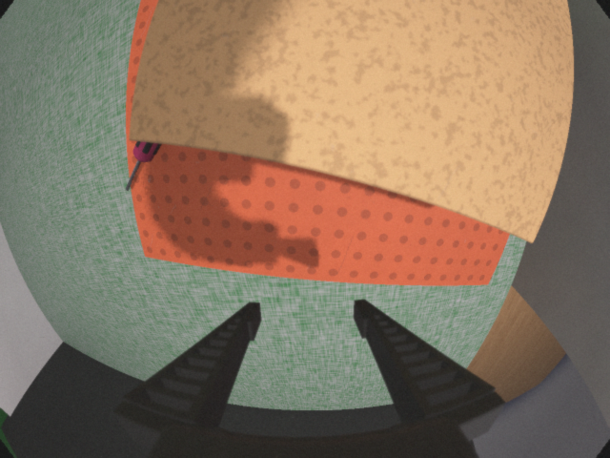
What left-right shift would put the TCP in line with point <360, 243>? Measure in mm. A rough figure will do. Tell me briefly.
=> 41 mm to the right, approximately.
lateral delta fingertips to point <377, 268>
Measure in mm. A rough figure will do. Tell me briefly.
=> Around 58 mm to the right.
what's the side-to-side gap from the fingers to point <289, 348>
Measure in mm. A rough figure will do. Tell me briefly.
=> Approximately 18 mm to the left.
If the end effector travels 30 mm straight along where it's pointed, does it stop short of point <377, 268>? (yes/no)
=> yes
